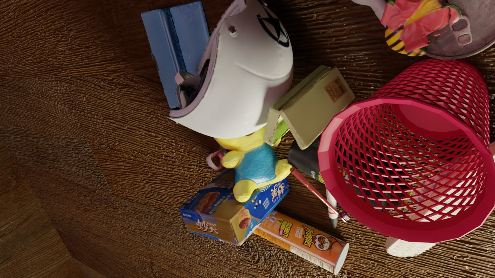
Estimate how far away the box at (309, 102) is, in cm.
56.8
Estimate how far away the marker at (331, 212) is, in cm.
75.6
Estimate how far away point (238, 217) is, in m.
0.757
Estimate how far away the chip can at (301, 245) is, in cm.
83.3
